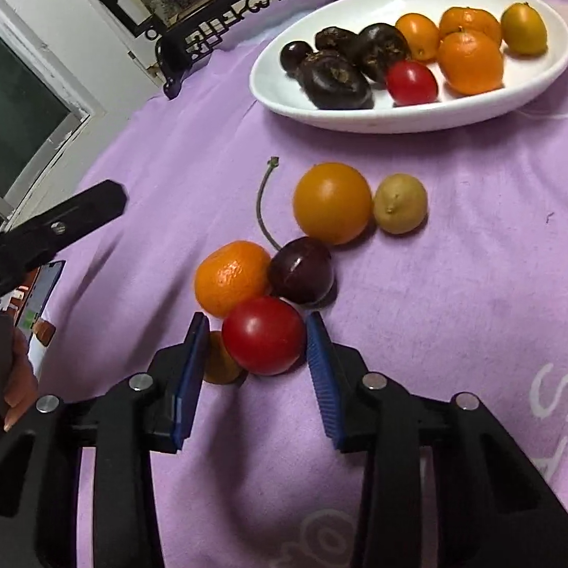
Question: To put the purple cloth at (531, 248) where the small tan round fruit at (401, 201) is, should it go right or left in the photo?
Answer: left

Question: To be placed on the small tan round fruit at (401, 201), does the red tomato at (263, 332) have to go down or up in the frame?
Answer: up

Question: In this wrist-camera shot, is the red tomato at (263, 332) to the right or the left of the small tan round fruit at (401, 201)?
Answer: left

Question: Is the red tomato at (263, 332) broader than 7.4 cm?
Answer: No.

